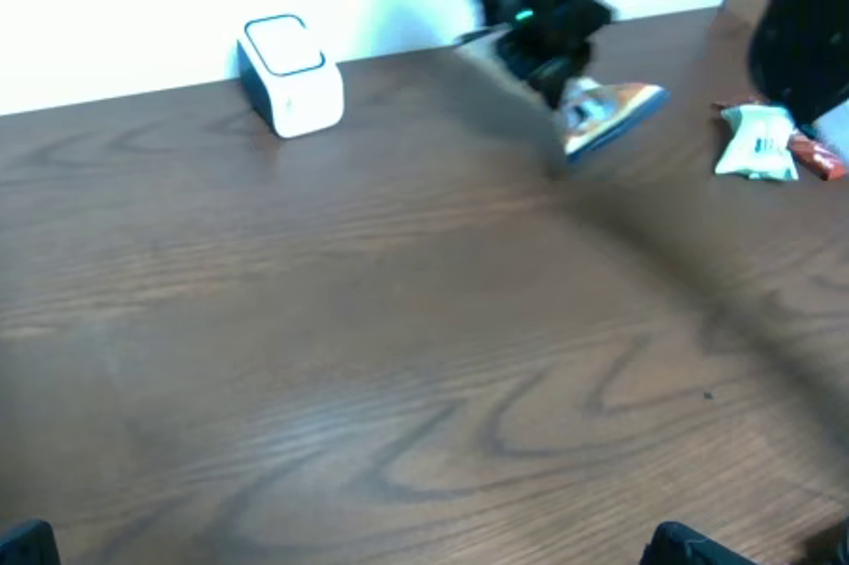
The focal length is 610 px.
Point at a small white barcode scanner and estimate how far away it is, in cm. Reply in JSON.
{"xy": [288, 72], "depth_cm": 65.0}
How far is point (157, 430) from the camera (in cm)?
44.6
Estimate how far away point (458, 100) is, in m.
0.758
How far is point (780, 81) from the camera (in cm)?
36.9
